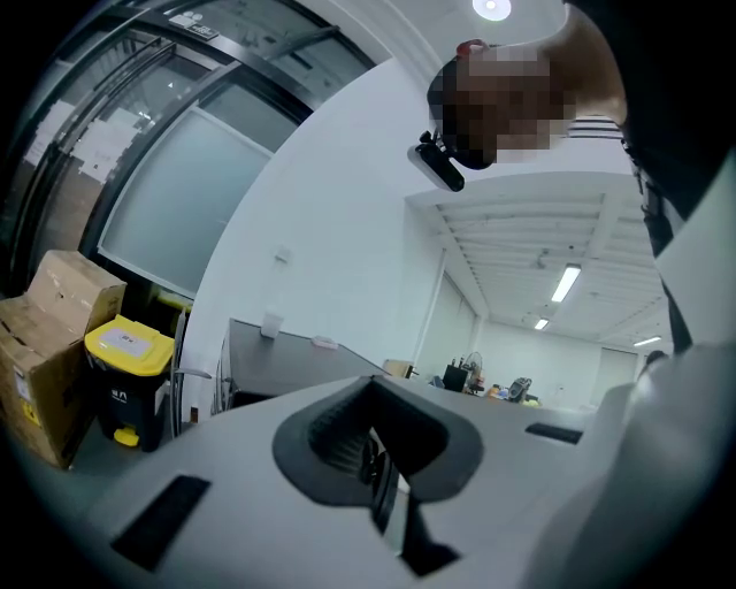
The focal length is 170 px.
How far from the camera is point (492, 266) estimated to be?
8.420 feet

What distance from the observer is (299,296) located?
3.566ft

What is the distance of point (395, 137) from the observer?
143.9 centimetres

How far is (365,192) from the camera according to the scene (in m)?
1.314

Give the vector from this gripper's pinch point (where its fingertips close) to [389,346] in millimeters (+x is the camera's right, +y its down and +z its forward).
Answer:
(212, 518, 1673)

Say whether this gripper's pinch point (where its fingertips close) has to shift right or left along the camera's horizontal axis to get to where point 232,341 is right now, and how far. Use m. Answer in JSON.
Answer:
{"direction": "left", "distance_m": 0.378}

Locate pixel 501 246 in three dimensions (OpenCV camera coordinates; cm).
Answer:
(184.8, -64.1, 202.3)

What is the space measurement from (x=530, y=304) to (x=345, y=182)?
4421mm

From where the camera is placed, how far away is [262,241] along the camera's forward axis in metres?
0.887

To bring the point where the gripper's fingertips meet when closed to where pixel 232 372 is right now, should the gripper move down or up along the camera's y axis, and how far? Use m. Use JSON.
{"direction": "down", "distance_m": 0.098}

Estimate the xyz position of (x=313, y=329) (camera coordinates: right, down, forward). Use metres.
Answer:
(-0.388, 0.258, 1.178)

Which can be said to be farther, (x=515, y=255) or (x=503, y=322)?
(x=503, y=322)

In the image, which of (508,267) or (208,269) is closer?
(208,269)

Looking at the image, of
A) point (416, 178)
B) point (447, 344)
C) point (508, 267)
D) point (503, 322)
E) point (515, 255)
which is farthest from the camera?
point (503, 322)

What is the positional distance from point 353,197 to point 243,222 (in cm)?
81.1

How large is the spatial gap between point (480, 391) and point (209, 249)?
6.316m

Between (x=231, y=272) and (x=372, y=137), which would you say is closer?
(x=231, y=272)

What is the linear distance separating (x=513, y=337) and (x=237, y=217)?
6.511m

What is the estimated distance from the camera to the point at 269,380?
30.3 cm

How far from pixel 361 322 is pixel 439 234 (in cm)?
147.4

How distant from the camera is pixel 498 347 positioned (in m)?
4.511

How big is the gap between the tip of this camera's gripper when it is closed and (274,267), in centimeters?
104.0

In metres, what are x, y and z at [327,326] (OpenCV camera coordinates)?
(-0.305, 0.245, 1.250)

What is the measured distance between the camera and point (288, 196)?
3.057 feet

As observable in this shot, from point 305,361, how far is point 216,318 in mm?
693

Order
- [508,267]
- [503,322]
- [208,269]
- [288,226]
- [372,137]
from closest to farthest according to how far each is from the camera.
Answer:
[208,269] < [288,226] < [372,137] < [508,267] < [503,322]

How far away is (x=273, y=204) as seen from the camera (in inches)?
34.77
